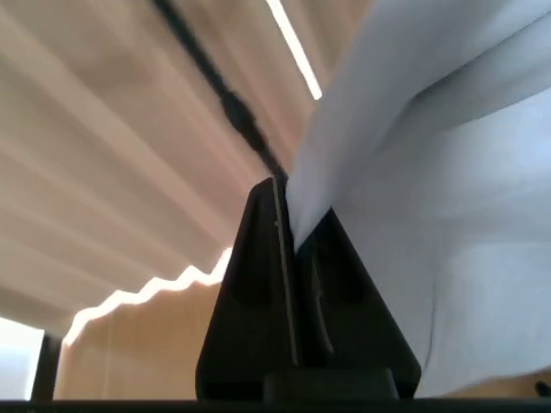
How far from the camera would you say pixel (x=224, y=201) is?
around 89.9 cm
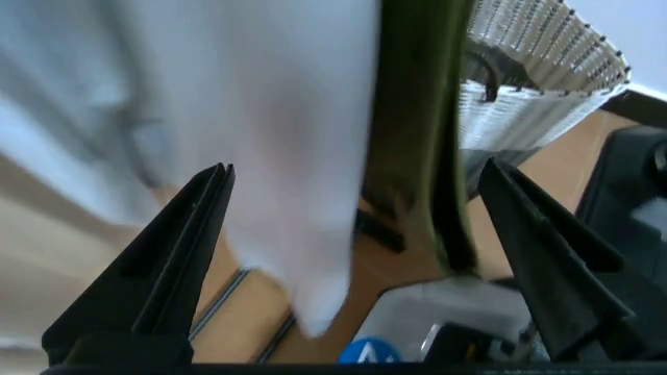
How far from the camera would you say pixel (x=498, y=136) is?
around 54.1 cm
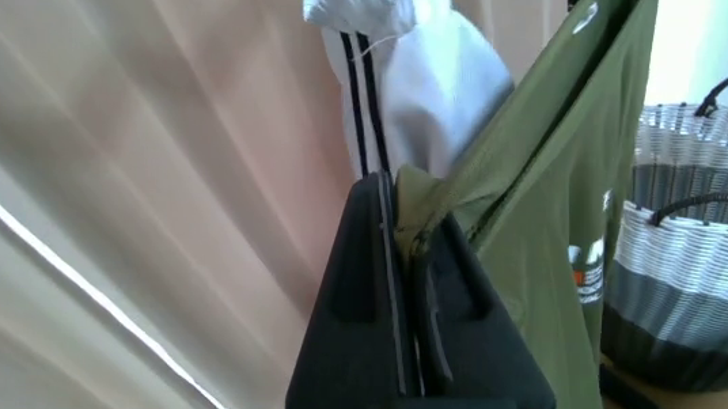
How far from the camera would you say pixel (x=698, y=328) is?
around 72.7 cm
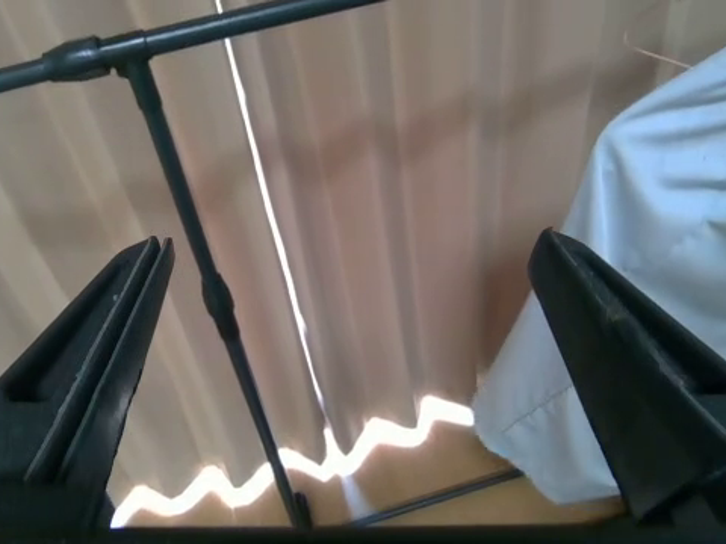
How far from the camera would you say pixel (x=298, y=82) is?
around 65.1 cm
